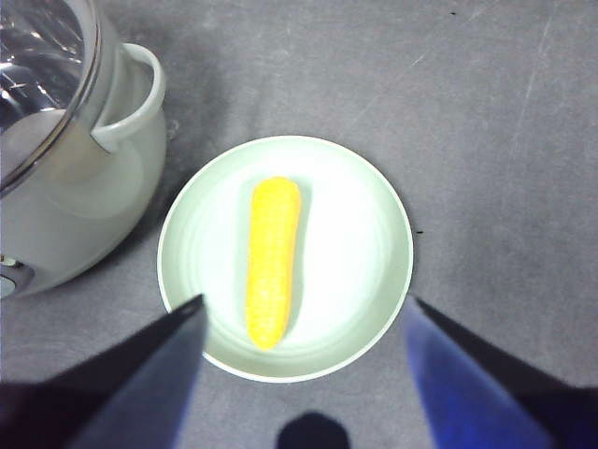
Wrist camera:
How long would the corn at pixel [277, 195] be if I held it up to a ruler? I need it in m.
0.132m
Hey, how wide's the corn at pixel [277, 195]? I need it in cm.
3.2cm
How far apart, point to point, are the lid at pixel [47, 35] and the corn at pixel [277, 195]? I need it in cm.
23.6cm
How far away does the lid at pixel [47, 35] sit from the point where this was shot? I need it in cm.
35.0cm
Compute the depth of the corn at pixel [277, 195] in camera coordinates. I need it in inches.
13.0in
